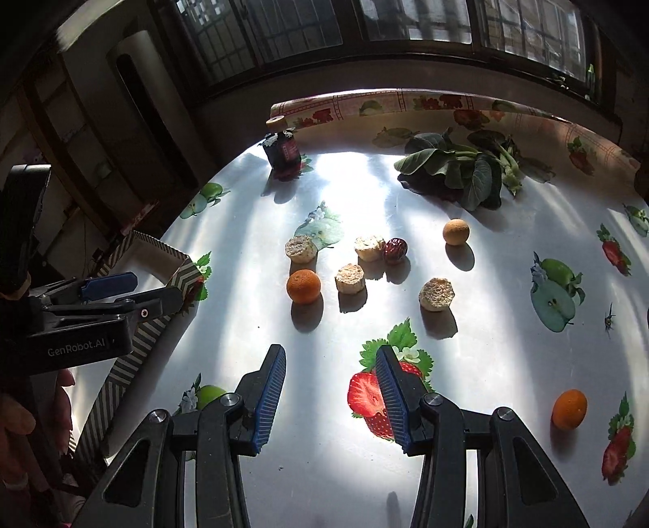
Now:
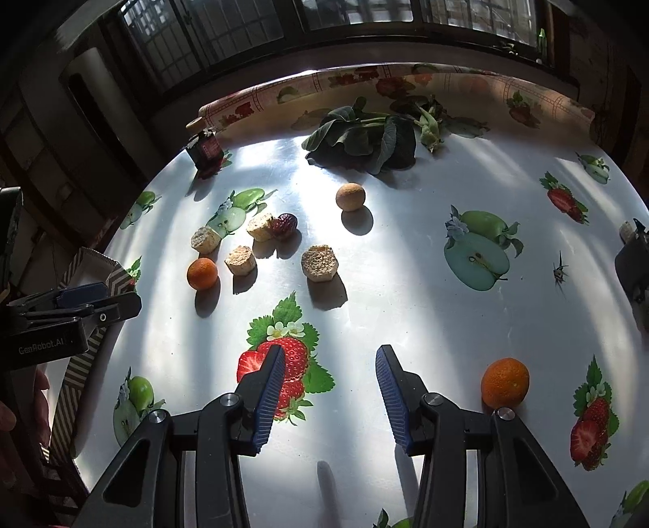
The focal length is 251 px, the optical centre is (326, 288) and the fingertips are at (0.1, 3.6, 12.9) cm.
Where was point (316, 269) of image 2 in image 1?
[436, 300]
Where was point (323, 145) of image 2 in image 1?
[420, 171]
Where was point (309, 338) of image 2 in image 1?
[424, 364]
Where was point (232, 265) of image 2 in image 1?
[343, 283]
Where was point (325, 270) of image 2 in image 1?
[444, 302]
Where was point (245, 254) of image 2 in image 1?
[357, 273]
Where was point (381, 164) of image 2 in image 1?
[477, 202]
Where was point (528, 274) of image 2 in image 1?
[587, 320]
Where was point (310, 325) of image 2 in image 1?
[424, 352]
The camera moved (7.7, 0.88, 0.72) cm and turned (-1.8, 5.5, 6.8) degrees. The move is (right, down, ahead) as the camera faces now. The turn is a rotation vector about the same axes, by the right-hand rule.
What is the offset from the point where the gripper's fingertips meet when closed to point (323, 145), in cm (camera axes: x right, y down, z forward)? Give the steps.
Same point in image 1: (420, 171)
Lens distortion: too large to triangulate
Depth by eye ≈ 27.2 cm
Right of the camera ≈ -0.4 cm
Down from the camera ≈ -17.6 cm
From the fingertips = (right, down, depth) − fingertips = (-0.4, -17.6, 27.2) − (0.1, 3.6, 12.9) = (-0.5, -21.2, 14.3) cm
Between the fingers? no
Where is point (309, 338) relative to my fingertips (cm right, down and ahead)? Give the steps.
Same point in image 1: (424, 364)
Lens distortion: too large to triangulate
Depth by eye ≈ 17.9 cm
Right of the camera = (x − centre x) × depth ÷ focal length = (309 − 326) × 17.9 ÷ 251 = -1.2 cm
Down from the camera = (y − centre y) × depth ÷ focal length = (338 − 288) × 17.9 ÷ 251 = 3.6 cm
From the fingertips = (right, down, depth) − fingertips = (-1.2, 3.6, 17.9) − (0.1, 3.6, 12.9) = (-1.3, 0.0, 5.0) cm
Between the fingers? no
